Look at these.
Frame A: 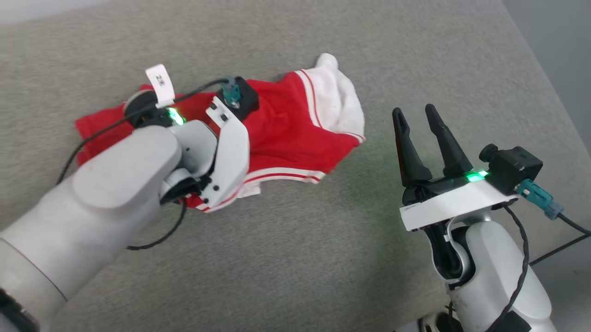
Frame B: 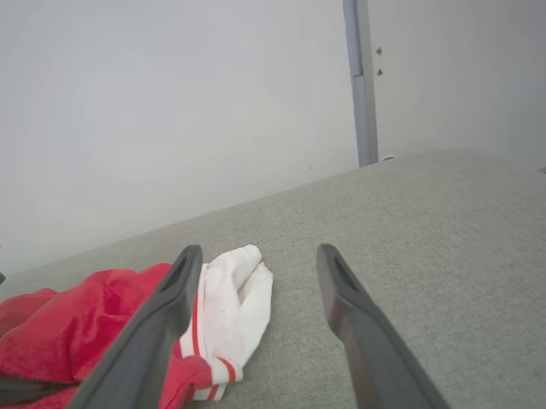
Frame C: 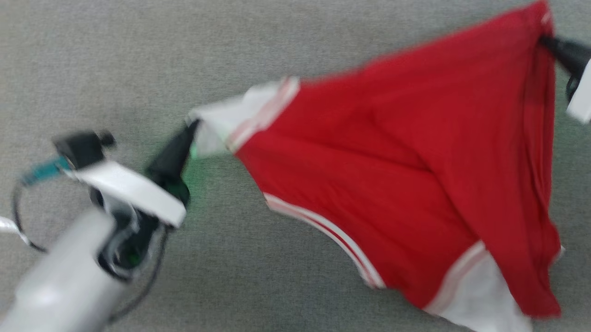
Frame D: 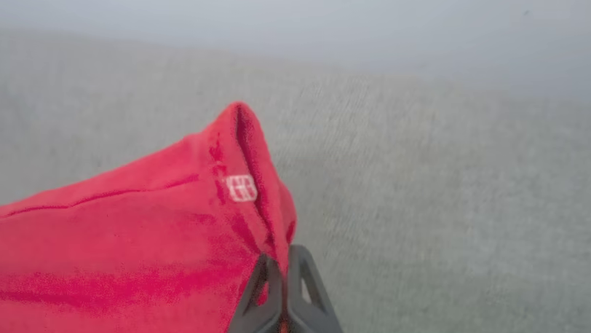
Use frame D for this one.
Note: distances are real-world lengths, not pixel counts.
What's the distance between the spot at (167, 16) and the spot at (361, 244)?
0.380 m.
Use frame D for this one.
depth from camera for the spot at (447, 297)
0.190 m.
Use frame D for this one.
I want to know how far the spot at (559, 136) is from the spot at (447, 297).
0.131 m.
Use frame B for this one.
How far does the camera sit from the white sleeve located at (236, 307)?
0.207 m.
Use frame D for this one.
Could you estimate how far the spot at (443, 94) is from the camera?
0.260 m.
